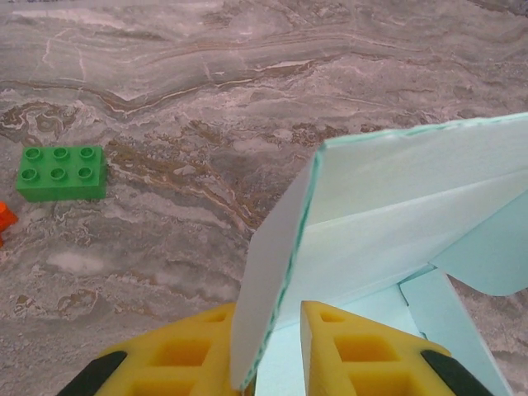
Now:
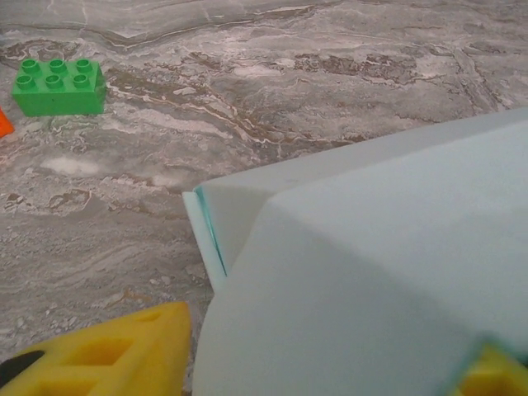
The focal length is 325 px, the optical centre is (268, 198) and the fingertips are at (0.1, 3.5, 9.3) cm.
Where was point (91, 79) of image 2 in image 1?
[96, 171]
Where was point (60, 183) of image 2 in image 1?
[67, 282]
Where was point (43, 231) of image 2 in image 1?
[53, 337]
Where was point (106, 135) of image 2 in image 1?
[109, 225]
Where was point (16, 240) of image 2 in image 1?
[28, 348]
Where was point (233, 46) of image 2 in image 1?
[232, 113]
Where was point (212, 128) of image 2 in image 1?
[211, 216]
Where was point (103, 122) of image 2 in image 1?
[106, 209]
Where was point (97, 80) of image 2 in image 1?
[101, 169]
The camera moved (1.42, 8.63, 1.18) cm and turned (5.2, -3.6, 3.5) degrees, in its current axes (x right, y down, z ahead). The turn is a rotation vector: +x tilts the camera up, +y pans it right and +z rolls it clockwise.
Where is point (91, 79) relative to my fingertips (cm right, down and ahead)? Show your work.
Match in image 1: (96, 171)
Lens distortion: small
With the camera's turn undone = (96, 171) rotated by (-5.2, 3.6, -3.5) degrees = (121, 211)
Parallax in y = 211 − 79 = 132 px
Pixels from centre = 211 − 198 = 13 px
Depth = (focal length × move down − pixels from centre × move ahead) ÷ parallax = (325 × 8.63 − 13 × 1.18) ÷ 132 = (2804.75 − 15.34) ÷ 132 = 2789.41 ÷ 132 = 21.1 cm
Right of the camera = (x − centre x) × depth ÷ focal length = (91 − 268) × 21.1 ÷ 325 = -11.5 cm
Down from the camera = (y − centre y) × depth ÷ focal length = (79 − 198) × 21.1 ÷ 325 = -7.7 cm
From the fingertips = (right, down, depth) − fingertips = (-11.5, -7.7, 21.1) − (0.1, 3.5, 9.3) = (-11.6, -11.2, 11.8) cm
Would closing now pinch that exact spot? no
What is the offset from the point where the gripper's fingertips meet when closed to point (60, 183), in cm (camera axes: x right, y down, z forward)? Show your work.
Match in image 1: (67, 282)
Lens distortion: small
With the camera's turn undone = (67, 282) rotated by (-5.2, 3.6, -3.5) degrees = (95, 322)
Parallax in y = 322 − 183 = 139 px
Pixels from centre = 322 − 198 = 124 px
Depth = (focal length × move down − pixels from centre × move ahead) ÷ parallax = (325 × 8.63 − 124 × 1.18) ÷ 139 = (2804.75 − 146.32) ÷ 139 = 2658.43 ÷ 139 = 19.1 cm
Right of the camera = (x − centre x) × depth ÷ focal length = (60 − 268) × 19.1 ÷ 325 = -12.2 cm
Down from the camera = (y − centre y) × depth ÷ focal length = (183 − 198) × 19.1 ÷ 325 = -0.9 cm
From the fingertips = (right, down, depth) − fingertips = (-12.2, -0.9, 19.1) − (0.1, 3.5, 9.3) = (-12.3, -4.4, 9.8) cm
Would closing now pinch that exact spot? no
